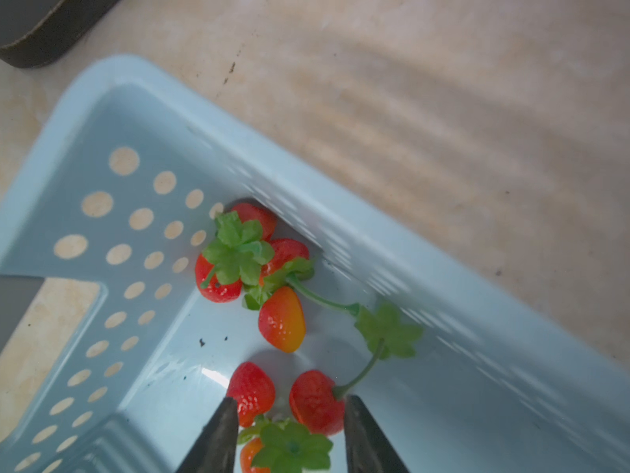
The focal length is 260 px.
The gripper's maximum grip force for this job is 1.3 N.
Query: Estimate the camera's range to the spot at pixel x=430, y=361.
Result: 11.1 centimeters
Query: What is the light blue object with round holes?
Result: It is a plastic basket.
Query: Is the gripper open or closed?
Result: Partly open
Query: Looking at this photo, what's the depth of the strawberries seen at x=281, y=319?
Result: 10.7 centimeters
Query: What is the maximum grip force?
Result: The maximum grip force is 1.3 N.
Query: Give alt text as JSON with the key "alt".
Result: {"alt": "Dark gripper fingers reaching over red strawberries with green leaves in a light blue basket"}
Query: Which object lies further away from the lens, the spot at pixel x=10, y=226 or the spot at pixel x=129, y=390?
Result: the spot at pixel x=129, y=390
